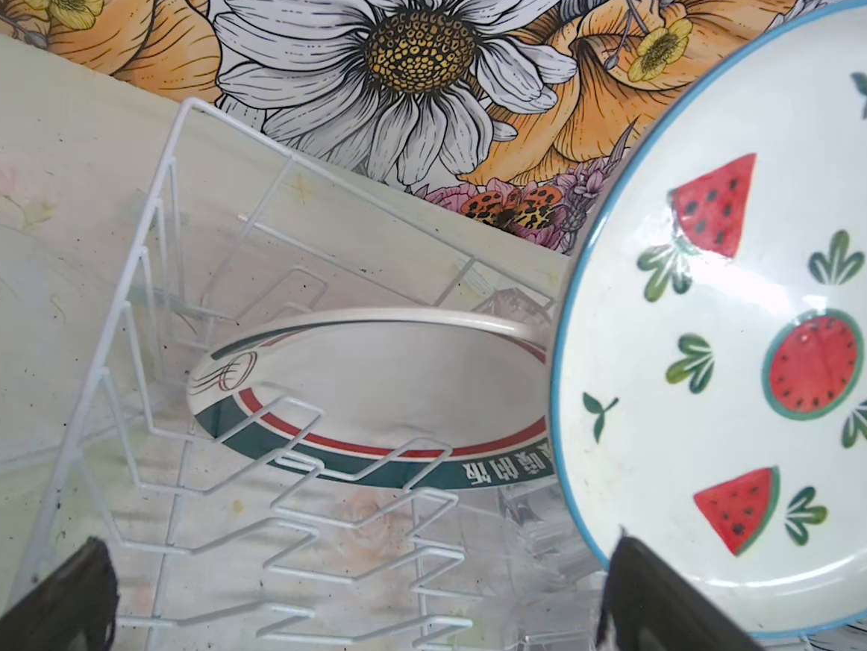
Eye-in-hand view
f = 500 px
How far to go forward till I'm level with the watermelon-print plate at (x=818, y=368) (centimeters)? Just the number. 8.7
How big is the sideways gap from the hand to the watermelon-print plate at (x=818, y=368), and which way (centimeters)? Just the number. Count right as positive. +16.7
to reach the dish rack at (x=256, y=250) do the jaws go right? nope
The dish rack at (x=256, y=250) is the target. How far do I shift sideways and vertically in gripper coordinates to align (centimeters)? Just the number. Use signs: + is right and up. (-7.9, -6.4)
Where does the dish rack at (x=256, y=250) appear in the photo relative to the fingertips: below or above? above
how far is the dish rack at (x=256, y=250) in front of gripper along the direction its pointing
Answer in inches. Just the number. 11.8
